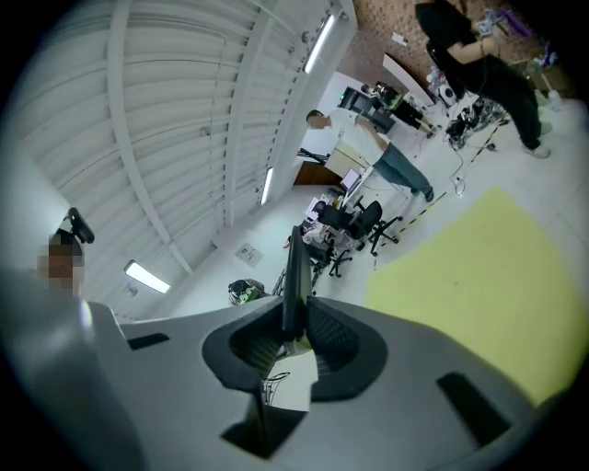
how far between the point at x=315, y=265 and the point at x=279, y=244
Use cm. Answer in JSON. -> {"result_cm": 168}
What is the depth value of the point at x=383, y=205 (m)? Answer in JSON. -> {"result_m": 2.63}
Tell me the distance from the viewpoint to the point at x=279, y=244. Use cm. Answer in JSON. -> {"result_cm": 426}
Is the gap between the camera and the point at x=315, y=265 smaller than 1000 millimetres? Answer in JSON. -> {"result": false}
